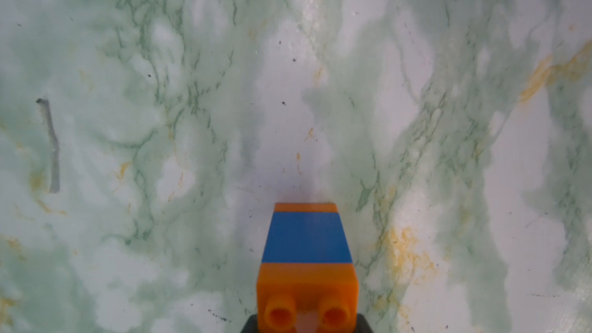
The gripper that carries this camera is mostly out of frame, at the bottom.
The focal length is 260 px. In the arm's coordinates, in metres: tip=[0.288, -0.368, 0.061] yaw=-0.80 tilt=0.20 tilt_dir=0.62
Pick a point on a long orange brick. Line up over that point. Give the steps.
Long orange brick: at (305, 285)
Where the gripper would land: (301, 328)
Gap right in the image ≈ 0.001 m
Gap up in the image ≈ 0.025 m
Image right, in the arm's axes = (cos(yaw), sin(yaw)) = (cos(-0.80), sin(-0.80)) = (0.697, -0.717)
Image up, in the arm's axes = (-sin(yaw), cos(yaw)) = (0.717, 0.697)
Move = gap right × image right + gap up × image up = 0.001 × (0.697, -0.717) + 0.025 × (0.717, 0.697) = (0.019, 0.017) m
Goal = tip + move = (0.288, -0.368) + (0.019, 0.017) = (0.307, -0.351) m
Distance to move = √(0.019² + 0.017²) = 0.025 m
Already lined up (within 0.02 m)? 0.025 ≥ 0.02, so no
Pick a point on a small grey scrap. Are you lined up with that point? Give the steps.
Small grey scrap: at (55, 165)
Where the gripper would land: (301, 328)
Gap right in the image ≈ -0.113 m
Gap up in the image ≈ 0.049 m
Image right, in the arm's axes = (cos(yaw), sin(yaw)) = (cos(-0.80), sin(-0.80)) = (0.697, -0.717)
Image up, in the arm's axes = (-sin(yaw), cos(yaw)) = (0.717, 0.697)
Move = gap right × image right + gap up × image up = -0.113 × (0.697, -0.717) + 0.049 × (0.717, 0.697) = (-0.044, 0.115) m
Goal = tip + move = (0.288, -0.368) + (-0.044, 0.115) = (0.244, -0.253) m
Distance to move = √((-0.044)² + 0.115²) = 0.123 m
Lined up (within 0.02 m)? 0.123 ≥ 0.02, so no
